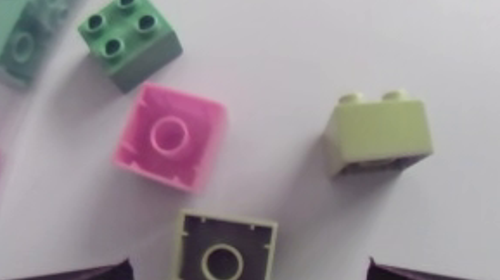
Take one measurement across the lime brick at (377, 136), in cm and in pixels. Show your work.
Actual size: about 2.1 cm
Opposite edges: (374, 100), (380, 166)
Apparent size = sqrt((380 - 374)^2 + (166 - 100)^2) = 66 px
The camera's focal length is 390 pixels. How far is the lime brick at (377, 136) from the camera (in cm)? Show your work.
Distance = focal length * actual size / apparent size = 390 * 2.1 / 66 = 12.4 cm
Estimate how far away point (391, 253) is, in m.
0.142
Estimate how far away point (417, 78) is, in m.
0.154
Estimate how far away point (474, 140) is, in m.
0.148
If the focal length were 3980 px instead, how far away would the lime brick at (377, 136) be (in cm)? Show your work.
Distance = focal length * actual size / apparent size = 3980 * 2.1 / 66 = 126.6 cm
